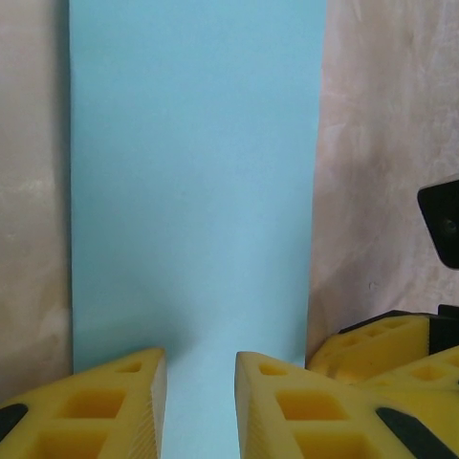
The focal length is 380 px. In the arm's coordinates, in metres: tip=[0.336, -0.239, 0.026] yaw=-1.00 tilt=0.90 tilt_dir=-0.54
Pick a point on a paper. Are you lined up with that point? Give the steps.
Paper: at (196, 93)
Going straight down, the gripper lands at: (169, 357)
Gap right in the image: about 0.008 m
Gap up in the image: about 0.071 m
Image right, in the arm's axes = (cos(yaw), sin(yaw)) = (cos(-1.00), sin(-1.00)) = (0.540, -0.841)
Image up, in the arm's axes = (-sin(yaw), cos(yaw)) = (0.841, 0.540)
Move = gap right * image right + gap up * image up = 0.008 * (0.540, -0.841) + 0.071 * (0.841, 0.540) = (0.064, 0.032) m
New position = tip + move = (0.336, -0.239) + (0.064, 0.032) = (0.400, -0.207) m
Length of the move = sqrt(0.064^2 + 0.032^2) = 0.072 m
Lined up (within 0.02 m)? 0.072 >= 0.02, so no
